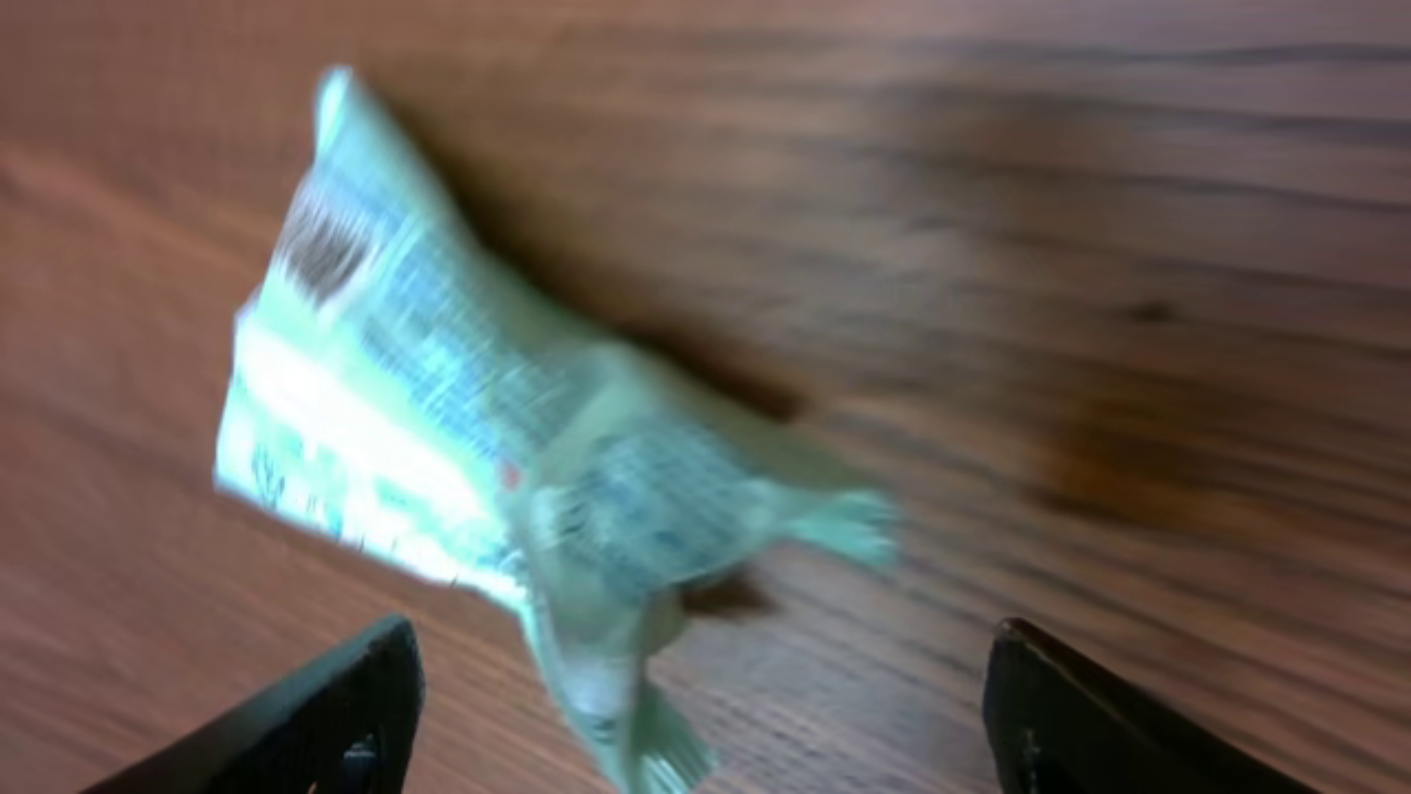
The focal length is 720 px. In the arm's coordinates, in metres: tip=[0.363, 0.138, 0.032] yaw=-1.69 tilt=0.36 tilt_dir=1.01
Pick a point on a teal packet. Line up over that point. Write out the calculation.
Teal packet: at (516, 455)
Where the gripper would land: (744, 571)
Offset right in the image ~ -0.037 m
Offset up in the image ~ 0.018 m
Image right, in the arm's axes = (cos(yaw), sin(yaw)) = (cos(-1.69), sin(-1.69)) = (-0.119, -0.993)
Image up, in the arm's axes = (-sin(yaw), cos(yaw)) = (0.993, -0.119)
Move = offset right * image right + offset up * image up = -0.037 * (-0.119, -0.993) + 0.018 * (0.993, -0.119) = (0.022, 0.035) m
Target = tip + move = (0.363, 0.138) + (0.022, 0.035) = (0.385, 0.173) m
Length of the move = sqrt(0.022**2 + 0.035**2) = 0.041 m
Lined up already (within 0.02 m)? 0.041 >= 0.02, so no
